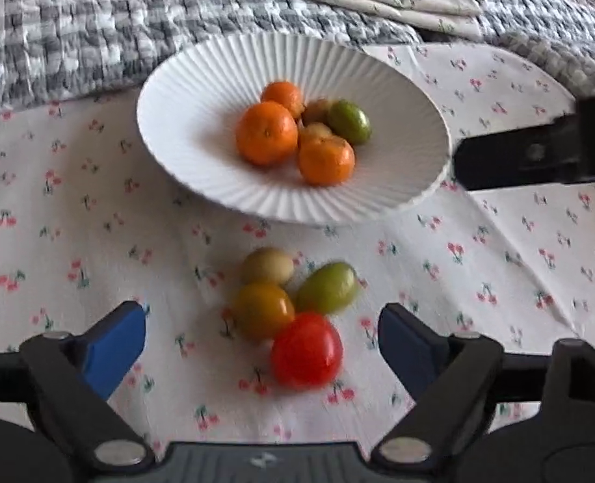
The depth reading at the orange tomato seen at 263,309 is 24 centimeters.
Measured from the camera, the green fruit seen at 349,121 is 33 centimeters away.
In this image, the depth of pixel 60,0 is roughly 34 centimeters.
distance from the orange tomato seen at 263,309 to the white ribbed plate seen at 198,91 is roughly 19 centimeters
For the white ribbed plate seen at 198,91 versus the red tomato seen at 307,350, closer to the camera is the red tomato.
